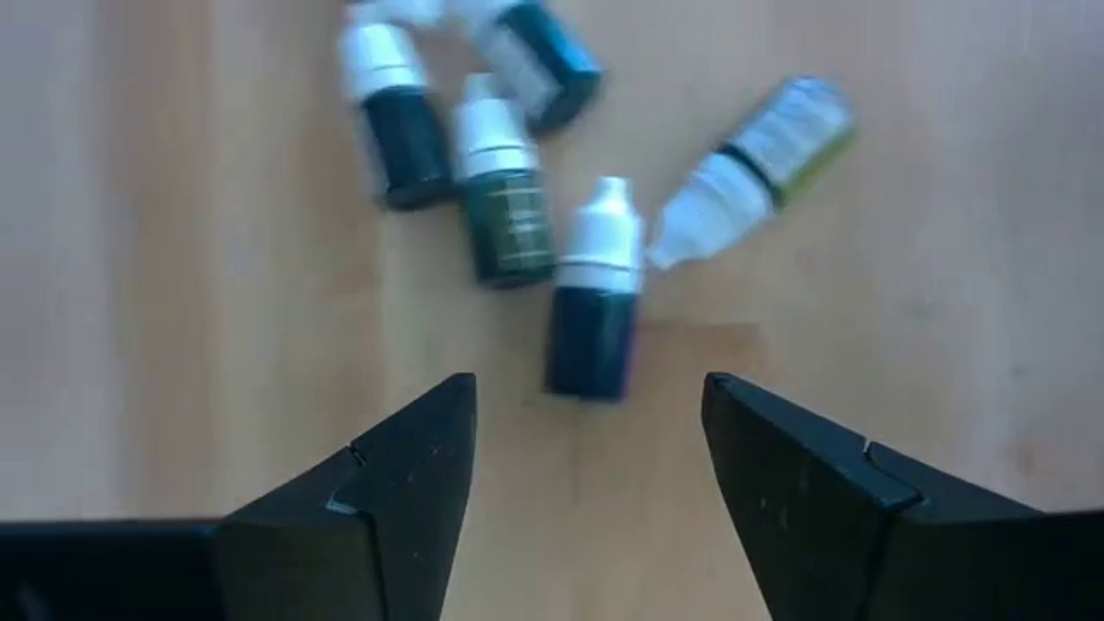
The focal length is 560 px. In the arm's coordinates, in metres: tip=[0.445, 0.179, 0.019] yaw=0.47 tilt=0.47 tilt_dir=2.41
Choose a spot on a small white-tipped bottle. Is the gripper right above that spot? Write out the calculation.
Small white-tipped bottle: pixel (599, 276)
Where the gripper would land: (609, 400)
Offset right in the image ≈ -0.002 m
Offset up in the image ≈ 0.027 m
Image right, in the arm's axes = (cos(yaw), sin(yaw)) = (cos(0.47), sin(0.47)) = (0.892, 0.453)
Image up, in the arm's axes = (-sin(yaw), cos(yaw)) = (-0.453, 0.892)
Move = offset right × image right + offset up × image up = -0.002 × (0.892, 0.453) + 0.027 × (-0.453, 0.892) = (-0.014, 0.023) m
Target = tip + move = (0.445, 0.179) + (-0.014, 0.023) = (0.431, 0.202) m
Length of the move = √((-0.014)² + 0.023²) = 0.027 m
Lined up (within 0.02 m)? 0.027 ≥ 0.02, so no
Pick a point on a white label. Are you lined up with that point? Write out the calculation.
White label: pixel (511, 59)
Where the gripper would land: (609, 400)
Offset right in the image ≈ -0.022 m
Offset up in the image ≈ 0.076 m
Image right, in the arm's axes = (cos(yaw), sin(yaw)) = (cos(0.47), sin(0.47)) = (0.892, 0.453)
Image up, in the arm's axes = (-sin(yaw), cos(yaw)) = (-0.453, 0.892)
Move = offset right × image right + offset up × image up = -0.022 × (0.892, 0.453) + 0.076 × (-0.453, 0.892) = (-0.054, 0.058) m
Target = tip + move = (0.445, 0.179) + (-0.054, 0.058) = (0.391, 0.237) m
Length of the move = √((-0.054)² + 0.058²) = 0.079 m
Lined up (within 0.02 m)? 0.079 ≥ 0.02, so no
